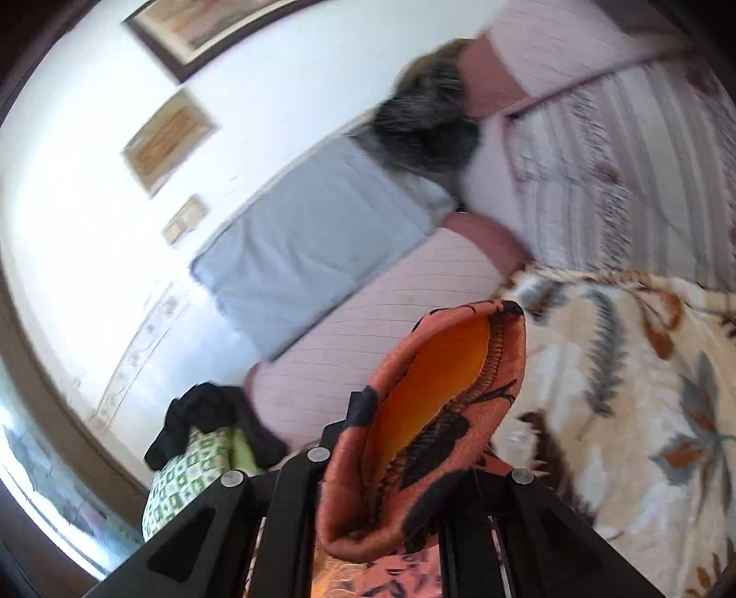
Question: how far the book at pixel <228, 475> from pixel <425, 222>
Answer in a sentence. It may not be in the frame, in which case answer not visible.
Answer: not visible

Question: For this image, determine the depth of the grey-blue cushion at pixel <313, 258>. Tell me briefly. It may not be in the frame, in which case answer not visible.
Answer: 65.7 centimetres or so.

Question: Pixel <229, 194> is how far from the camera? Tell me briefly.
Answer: Roughly 70.7 centimetres.

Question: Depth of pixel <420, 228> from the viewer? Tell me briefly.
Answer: Approximately 65.4 centimetres.

